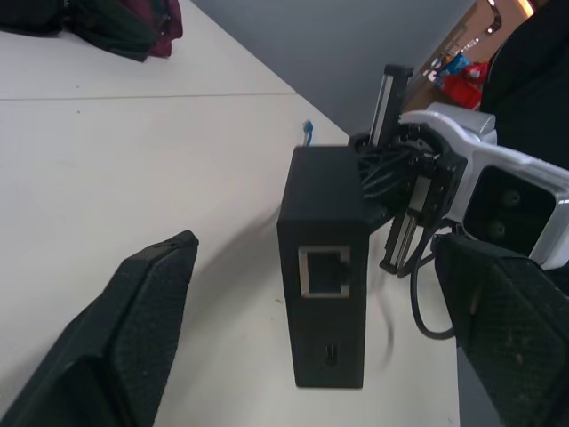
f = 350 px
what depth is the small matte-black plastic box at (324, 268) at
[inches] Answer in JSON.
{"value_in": 3.6}
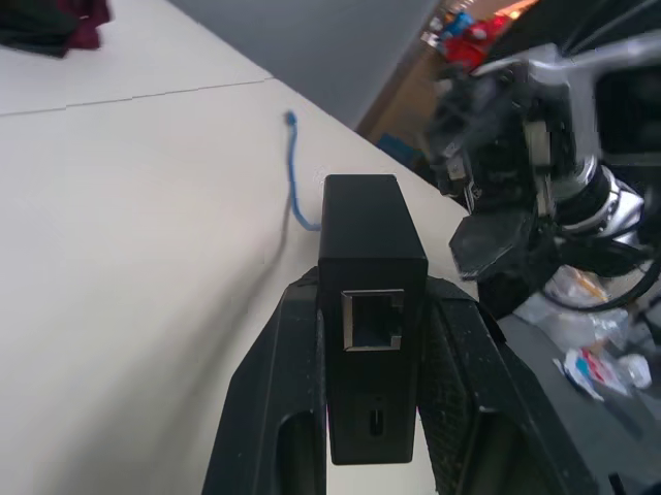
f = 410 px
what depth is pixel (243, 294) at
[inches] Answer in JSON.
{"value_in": 10.0}
